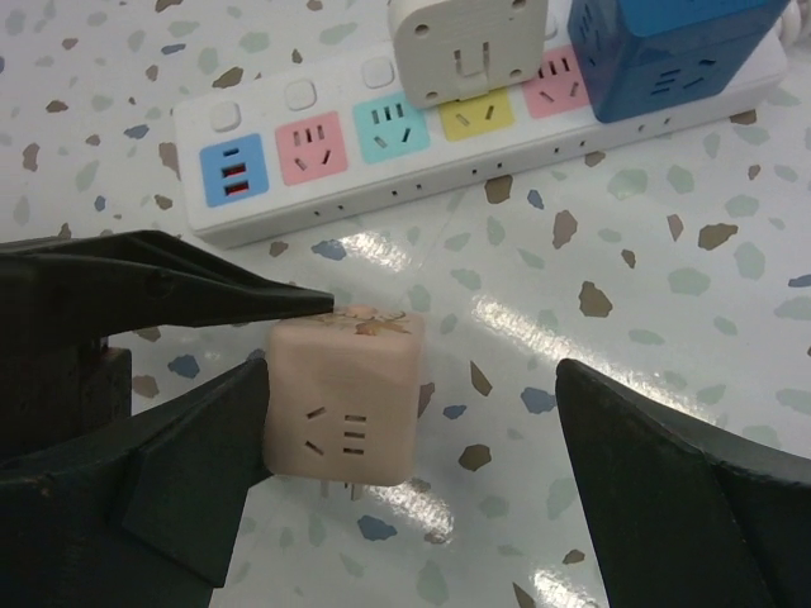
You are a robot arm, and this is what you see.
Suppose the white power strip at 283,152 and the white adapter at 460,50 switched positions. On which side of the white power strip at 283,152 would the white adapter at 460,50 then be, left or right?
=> left
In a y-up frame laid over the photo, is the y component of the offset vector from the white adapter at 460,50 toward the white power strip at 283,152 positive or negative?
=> negative
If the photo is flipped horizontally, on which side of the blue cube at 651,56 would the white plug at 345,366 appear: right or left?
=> right
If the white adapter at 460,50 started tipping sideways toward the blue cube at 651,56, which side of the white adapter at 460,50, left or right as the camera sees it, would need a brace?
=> right
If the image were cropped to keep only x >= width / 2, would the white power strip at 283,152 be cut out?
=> yes
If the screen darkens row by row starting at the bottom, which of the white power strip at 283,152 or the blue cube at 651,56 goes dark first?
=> the white power strip
